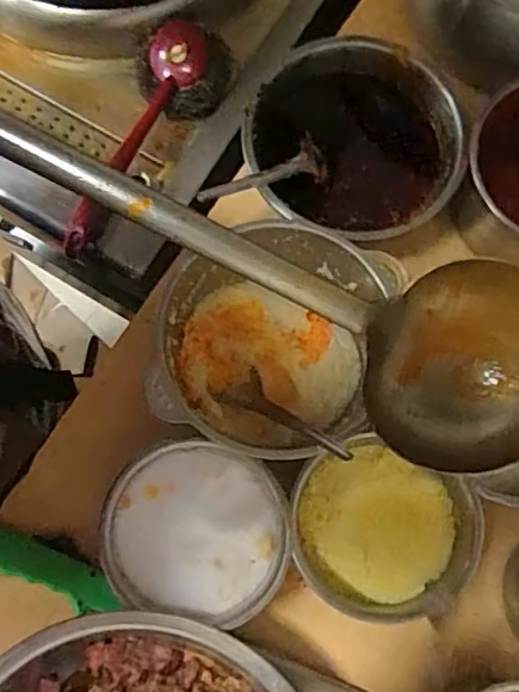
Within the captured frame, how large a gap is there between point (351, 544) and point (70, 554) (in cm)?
22.2

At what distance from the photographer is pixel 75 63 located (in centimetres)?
74.6

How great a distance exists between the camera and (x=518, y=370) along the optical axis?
400mm

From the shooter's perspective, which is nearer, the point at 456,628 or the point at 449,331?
the point at 449,331

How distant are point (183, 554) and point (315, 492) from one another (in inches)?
4.39

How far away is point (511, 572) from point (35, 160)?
0.469 m

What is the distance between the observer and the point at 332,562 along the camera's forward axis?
0.504 m

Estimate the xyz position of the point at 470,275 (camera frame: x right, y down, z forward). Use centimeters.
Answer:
(12.4, -4.1, 40.9)

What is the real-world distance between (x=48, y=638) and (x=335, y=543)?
0.216m

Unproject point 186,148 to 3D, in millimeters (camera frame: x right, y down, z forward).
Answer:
(-78, -210, 727)

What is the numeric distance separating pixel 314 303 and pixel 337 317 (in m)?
0.016

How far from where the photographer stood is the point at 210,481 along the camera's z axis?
0.491 meters

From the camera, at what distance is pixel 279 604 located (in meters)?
0.537

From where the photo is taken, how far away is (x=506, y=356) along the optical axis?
404 mm

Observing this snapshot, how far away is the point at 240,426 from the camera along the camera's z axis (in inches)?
21.07

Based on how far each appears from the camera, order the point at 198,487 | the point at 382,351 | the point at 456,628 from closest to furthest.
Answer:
the point at 382,351 < the point at 198,487 < the point at 456,628

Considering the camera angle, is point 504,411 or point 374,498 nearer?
point 504,411

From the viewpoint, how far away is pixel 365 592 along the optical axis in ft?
1.669

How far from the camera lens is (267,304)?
57.6 centimetres

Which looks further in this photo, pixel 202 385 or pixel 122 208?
pixel 202 385

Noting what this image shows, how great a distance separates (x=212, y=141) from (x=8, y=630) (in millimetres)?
512

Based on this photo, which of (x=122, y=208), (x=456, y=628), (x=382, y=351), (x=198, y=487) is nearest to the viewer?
(x=122, y=208)

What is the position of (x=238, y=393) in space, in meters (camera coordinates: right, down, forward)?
(-0.018, 0.039, 0.557)
